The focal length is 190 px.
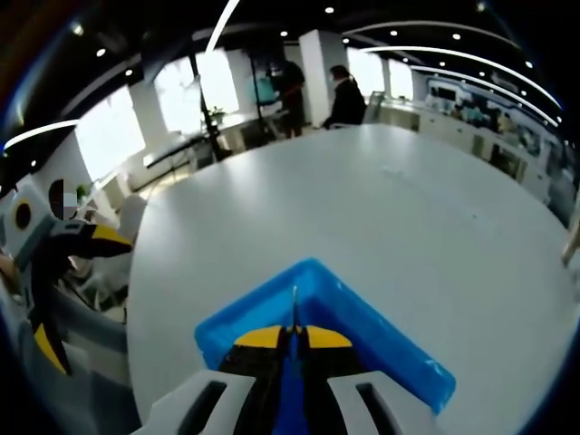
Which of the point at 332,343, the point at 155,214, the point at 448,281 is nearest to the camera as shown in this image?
the point at 332,343

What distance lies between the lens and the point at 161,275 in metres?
0.26

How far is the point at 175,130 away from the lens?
115.27 inches

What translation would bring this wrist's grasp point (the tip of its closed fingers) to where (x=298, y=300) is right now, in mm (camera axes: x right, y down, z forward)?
(2, 7, 63)

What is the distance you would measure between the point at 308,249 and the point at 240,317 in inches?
5.34

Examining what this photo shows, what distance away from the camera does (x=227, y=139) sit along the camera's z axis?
101.33 inches

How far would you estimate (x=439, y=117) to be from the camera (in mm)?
1478

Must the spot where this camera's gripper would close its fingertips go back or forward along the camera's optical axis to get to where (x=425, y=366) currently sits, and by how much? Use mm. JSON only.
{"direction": "back", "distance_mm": 39}

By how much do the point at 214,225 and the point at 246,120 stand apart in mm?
1848

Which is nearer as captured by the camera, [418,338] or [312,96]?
[418,338]

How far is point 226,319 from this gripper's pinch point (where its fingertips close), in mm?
64

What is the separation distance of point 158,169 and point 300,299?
4.29 m

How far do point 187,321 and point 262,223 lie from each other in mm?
193

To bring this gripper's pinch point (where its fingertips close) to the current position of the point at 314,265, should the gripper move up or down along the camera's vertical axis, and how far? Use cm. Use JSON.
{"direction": "up", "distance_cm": 3.3}

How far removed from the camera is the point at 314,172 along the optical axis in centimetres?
44.1

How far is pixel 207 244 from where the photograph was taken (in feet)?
0.98

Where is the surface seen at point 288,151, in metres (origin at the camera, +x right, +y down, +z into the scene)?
(-0.013, -0.264, 0.594)

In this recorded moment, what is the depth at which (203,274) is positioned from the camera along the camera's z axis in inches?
9.84

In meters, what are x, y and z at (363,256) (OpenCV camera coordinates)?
(0.092, 0.030, 0.236)

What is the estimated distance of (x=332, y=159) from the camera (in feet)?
1.64

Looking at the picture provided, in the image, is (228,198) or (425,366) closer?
(425,366)

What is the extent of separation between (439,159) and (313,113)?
3.69 meters

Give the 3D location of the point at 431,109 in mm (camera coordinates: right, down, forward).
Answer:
(3381, -2998, 3034)

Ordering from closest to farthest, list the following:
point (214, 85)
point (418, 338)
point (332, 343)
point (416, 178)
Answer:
1. point (332, 343)
2. point (418, 338)
3. point (416, 178)
4. point (214, 85)

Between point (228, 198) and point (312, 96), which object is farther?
point (312, 96)

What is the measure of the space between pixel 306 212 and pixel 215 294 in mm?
195

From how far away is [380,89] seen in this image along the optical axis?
11.723 ft
